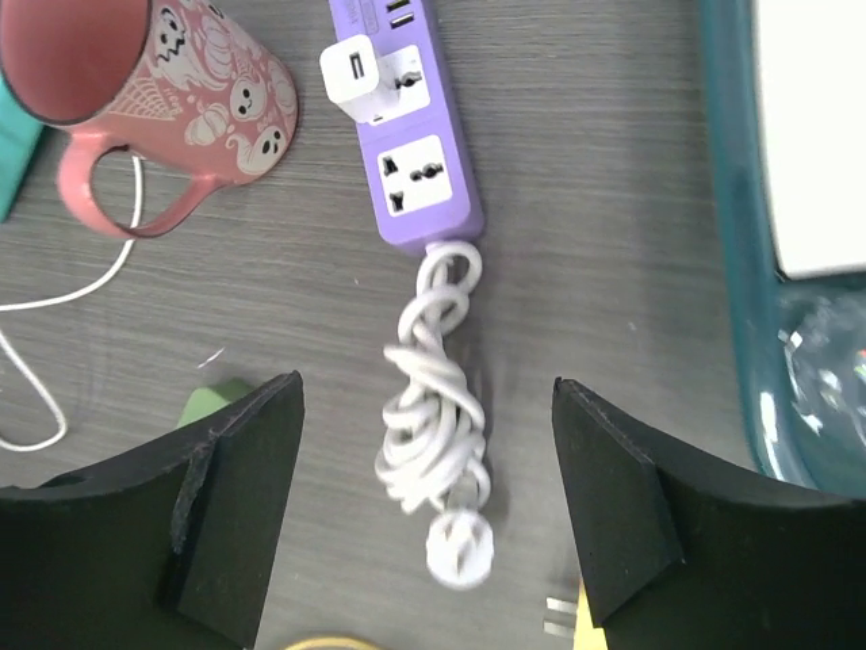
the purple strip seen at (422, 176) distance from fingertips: 6in
